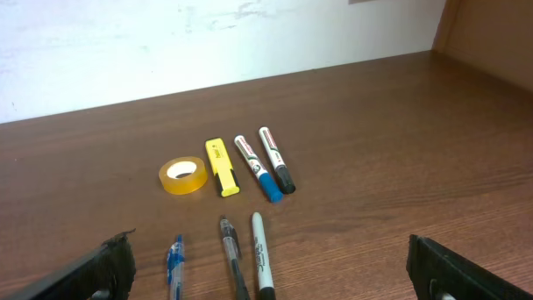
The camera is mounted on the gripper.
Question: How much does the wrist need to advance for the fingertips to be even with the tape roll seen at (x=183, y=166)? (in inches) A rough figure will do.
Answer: 10 inches

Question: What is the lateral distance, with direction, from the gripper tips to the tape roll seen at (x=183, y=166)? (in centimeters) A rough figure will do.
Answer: left by 12 centimeters

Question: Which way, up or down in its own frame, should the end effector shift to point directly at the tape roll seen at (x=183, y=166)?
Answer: down

